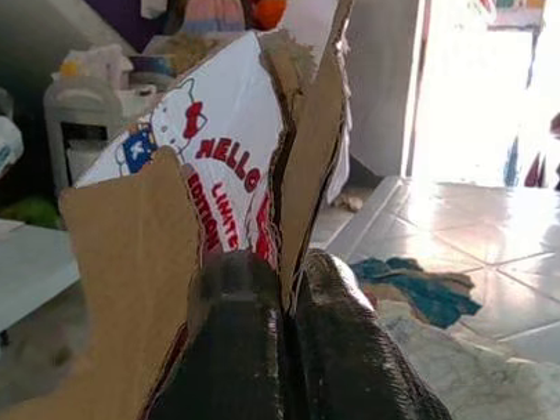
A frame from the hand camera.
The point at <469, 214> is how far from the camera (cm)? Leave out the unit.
76.6
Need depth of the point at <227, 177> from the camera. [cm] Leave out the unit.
14.3
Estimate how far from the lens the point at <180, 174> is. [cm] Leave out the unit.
15.3
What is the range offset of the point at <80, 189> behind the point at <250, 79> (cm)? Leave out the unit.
3.9
